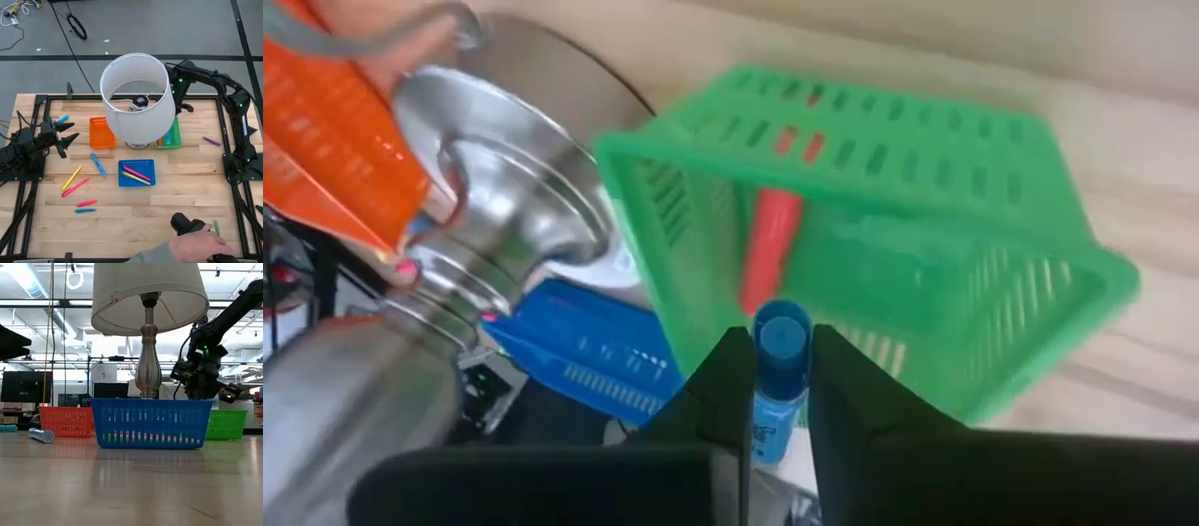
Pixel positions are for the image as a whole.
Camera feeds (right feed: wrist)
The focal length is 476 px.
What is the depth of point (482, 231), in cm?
17.5
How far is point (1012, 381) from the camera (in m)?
0.117
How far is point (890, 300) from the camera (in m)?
0.203
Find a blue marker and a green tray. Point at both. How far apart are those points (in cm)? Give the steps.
Blue marker: pixel (778, 371), depth ≈ 9.4 cm
Green tray: pixel (879, 250), depth ≈ 18.2 cm
Difference in the image plane ≈ 5.5 cm
Depth difference = 18.2 - 9.4 = 8.8 cm
Straight-line distance = sqrt(difference in the image plane^2 + depth difference^2) = sqrt(5.5^2 + 8.8^2) = 10.4 cm
